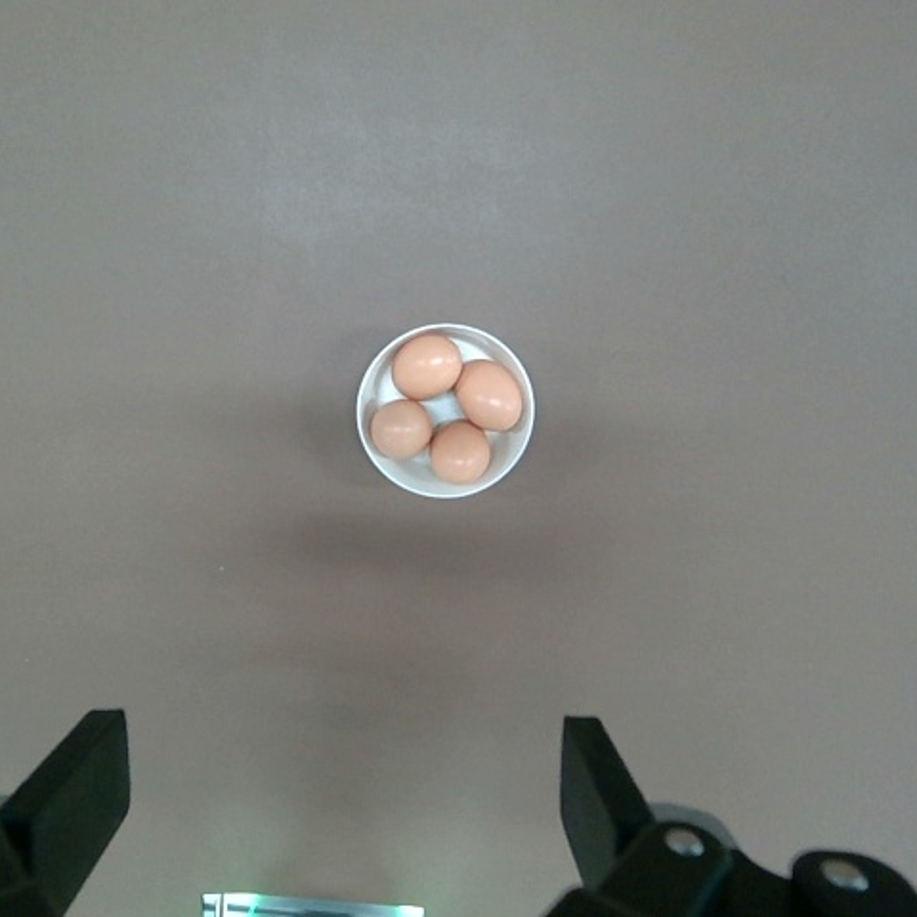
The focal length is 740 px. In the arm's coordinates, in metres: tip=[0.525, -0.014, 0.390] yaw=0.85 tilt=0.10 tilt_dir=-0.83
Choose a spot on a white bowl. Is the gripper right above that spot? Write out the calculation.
White bowl: at (415, 476)
Where the gripper would land: (384, 439)
Error right in the image ≈ 0.021 m
Error up in the image ≈ -0.028 m
Image right, in the arm's axes = (cos(yaw), sin(yaw)) = (cos(0.85), sin(0.85)) = (0.660, 0.751)
Image up, in the arm's axes = (-sin(yaw), cos(yaw)) = (-0.751, 0.660)
Move = error right × image right + error up × image up = 0.021 × (0.660, 0.751) + (-0.028) × (-0.751, 0.660) = (0.035, -0.003) m
Goal = tip + move = (0.525, -0.014) + (0.035, -0.003) = (0.560, -0.017) m
Distance to move = √(0.035² + (-0.003)²) = 0.035 m
Lined up (within 0.02 m)? 0.035 ≥ 0.02, so no
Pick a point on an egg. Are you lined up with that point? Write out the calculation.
Egg: at (426, 363)
Where the gripper would land: (384, 439)
Error right in the image ≈ 0.028 m
Error up in the image ≈ 0.050 m
Image right, in the arm's axes = (cos(yaw), sin(yaw)) = (cos(0.85), sin(0.85)) = (0.660, 0.751)
Image up, in the arm's axes = (-sin(yaw), cos(yaw)) = (-0.751, 0.660)
Move = error right × image right + error up × image up = 0.028 × (0.660, 0.751) + 0.050 × (-0.751, 0.660) = (-0.019, 0.054) m
Goal = tip + move = (0.525, -0.014) + (-0.019, 0.054) = (0.506, 0.040) m
Distance to move = √((-0.019)² + 0.054²) = 0.057 m
Lined up (within 0.02 m)? 0.057 ≥ 0.02, so no
